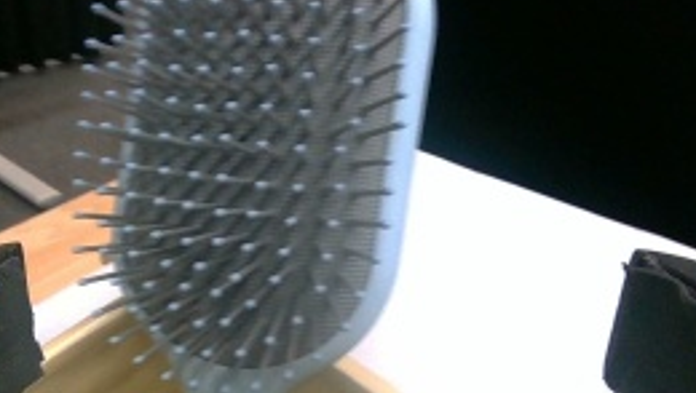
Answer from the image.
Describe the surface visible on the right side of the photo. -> It is a bright white, flat surface with a dark area behind it.
the pale blue hairbrush at pixel (261,167) further than 5.2 centimetres from cam
Reply YES or NO. -> YES.
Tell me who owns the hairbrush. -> I can't tell from the photo who owns the hairbrush.
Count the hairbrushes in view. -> One hairbrush
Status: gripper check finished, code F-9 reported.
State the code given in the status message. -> F-9
